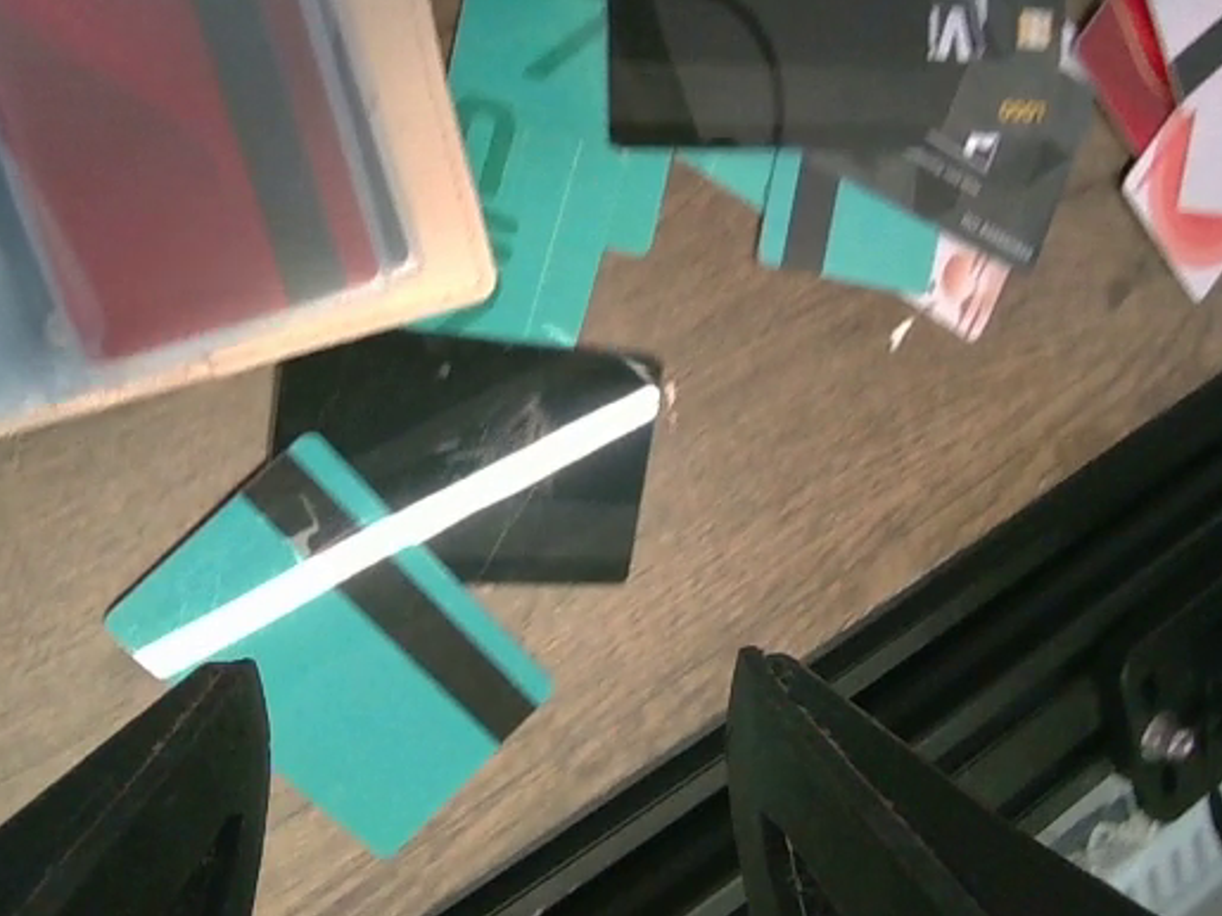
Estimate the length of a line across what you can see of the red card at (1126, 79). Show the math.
Real size ~ 4.3 cm
Endpoints: (1104, 3), (1147, 146)
Apparent size = sqrt((1147 - 1104)**2 + (146 - 3)**2) = 149 px
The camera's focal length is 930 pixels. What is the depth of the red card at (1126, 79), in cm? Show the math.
Depth = focal length * real size / apparent size = 930 * 4.3 / 149 = 26.8 cm
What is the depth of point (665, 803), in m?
0.24
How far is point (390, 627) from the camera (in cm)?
19.8
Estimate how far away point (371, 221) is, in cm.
17.2
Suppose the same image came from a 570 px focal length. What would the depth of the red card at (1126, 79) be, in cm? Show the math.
Depth = focal length * real size / apparent size = 570 * 4.3 / 149 = 16.4 cm
